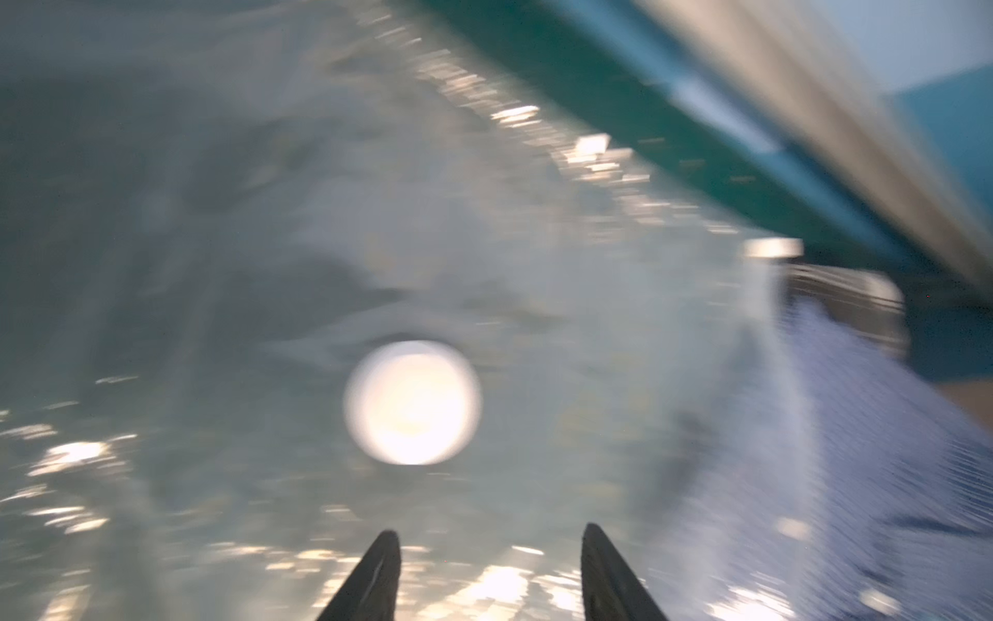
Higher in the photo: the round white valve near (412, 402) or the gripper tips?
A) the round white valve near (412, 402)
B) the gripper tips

A)

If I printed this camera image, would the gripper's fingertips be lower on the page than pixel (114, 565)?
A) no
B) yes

A)

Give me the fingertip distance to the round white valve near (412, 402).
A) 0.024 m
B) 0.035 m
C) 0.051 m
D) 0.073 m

D)

